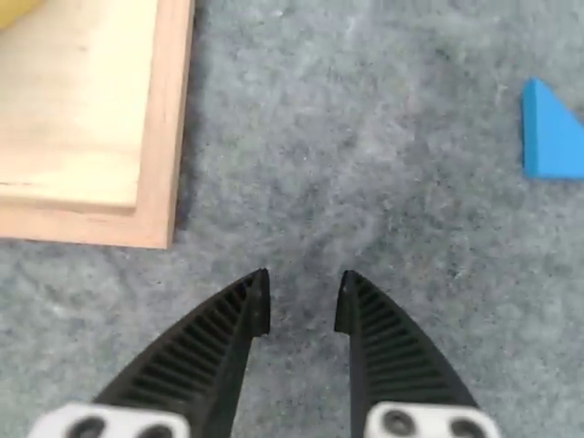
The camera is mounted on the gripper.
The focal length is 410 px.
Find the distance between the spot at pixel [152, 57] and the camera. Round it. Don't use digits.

thirteen centimetres

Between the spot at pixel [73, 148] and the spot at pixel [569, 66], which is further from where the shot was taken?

the spot at pixel [569, 66]

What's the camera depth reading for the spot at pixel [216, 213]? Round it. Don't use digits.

fourteen centimetres

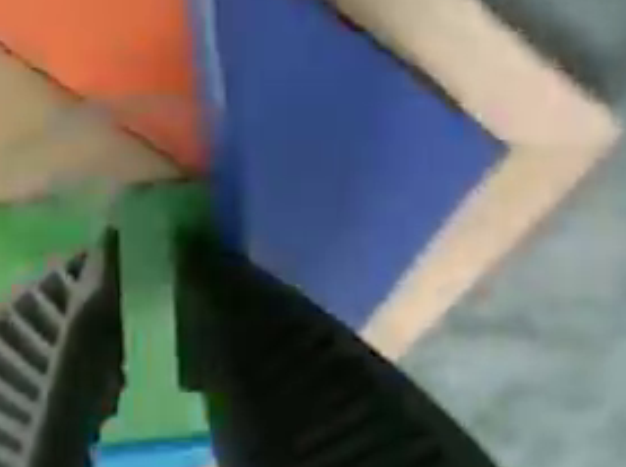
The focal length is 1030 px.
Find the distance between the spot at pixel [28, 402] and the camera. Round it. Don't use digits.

ten centimetres

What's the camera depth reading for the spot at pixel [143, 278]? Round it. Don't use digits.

twelve centimetres

